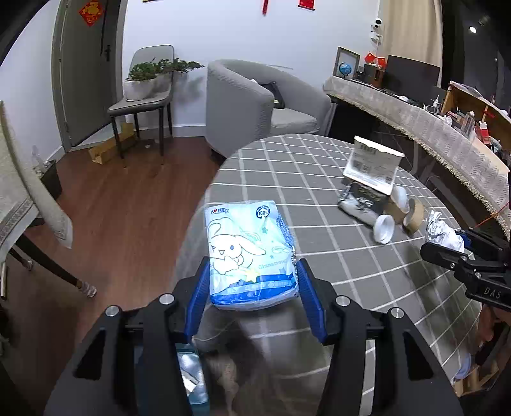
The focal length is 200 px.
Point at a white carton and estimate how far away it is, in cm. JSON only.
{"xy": [373, 164], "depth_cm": 23.9}
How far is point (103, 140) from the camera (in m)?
1.45
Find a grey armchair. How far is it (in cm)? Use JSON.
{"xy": [242, 114], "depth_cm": 85.2}
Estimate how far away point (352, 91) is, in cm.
110.6
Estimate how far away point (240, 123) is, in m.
0.89
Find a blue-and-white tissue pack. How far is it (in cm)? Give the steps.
Location: (251, 244)
Opposite edges: (210, 259), (294, 251)
Apparent size = sqrt((294 - 210)^2 + (259 - 251)^2) = 84 px
Physical size ≈ 5.4 cm
Depth = focal length * physical size / apparent size = 200 * 5.4 / 84 = 12.9 cm
